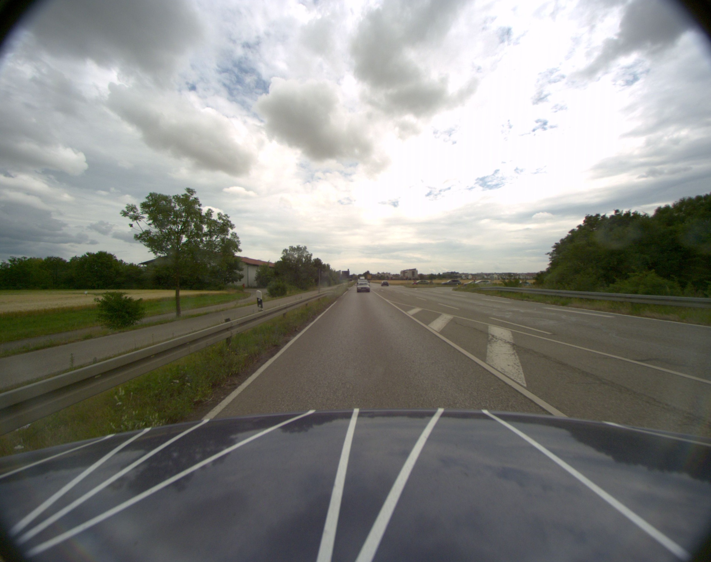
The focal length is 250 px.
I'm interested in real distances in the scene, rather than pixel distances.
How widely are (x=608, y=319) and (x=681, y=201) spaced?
2758 centimetres

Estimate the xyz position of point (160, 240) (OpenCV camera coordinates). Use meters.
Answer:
(-8.84, -1.96, 11.24)

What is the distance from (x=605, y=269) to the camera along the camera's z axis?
1837 cm

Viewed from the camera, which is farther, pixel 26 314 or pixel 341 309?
pixel 26 314

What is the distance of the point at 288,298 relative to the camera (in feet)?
89.1

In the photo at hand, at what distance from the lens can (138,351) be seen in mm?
6606

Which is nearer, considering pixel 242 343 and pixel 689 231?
pixel 242 343

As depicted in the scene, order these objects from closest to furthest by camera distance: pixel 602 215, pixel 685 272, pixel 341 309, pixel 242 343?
pixel 242 343 < pixel 341 309 < pixel 685 272 < pixel 602 215

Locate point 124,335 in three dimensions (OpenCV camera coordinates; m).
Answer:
(-8.37, 1.85, 8.99)

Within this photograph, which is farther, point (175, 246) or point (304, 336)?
point (175, 246)

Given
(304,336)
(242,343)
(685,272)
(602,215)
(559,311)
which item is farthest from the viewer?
(602,215)

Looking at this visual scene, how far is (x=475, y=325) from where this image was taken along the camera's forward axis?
8.70m

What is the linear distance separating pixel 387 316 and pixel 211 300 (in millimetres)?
25220

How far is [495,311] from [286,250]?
40794mm

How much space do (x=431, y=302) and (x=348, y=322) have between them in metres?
8.88

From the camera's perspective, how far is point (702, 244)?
1752 centimetres

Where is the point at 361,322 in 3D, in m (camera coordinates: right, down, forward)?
(0.18, 1.55, 9.98)

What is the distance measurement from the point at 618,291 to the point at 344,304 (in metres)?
14.9

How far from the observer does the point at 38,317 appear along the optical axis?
52.9ft

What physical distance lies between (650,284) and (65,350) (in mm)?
21734

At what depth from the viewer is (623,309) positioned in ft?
33.0

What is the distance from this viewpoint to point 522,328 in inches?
313

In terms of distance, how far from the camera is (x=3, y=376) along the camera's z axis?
504cm
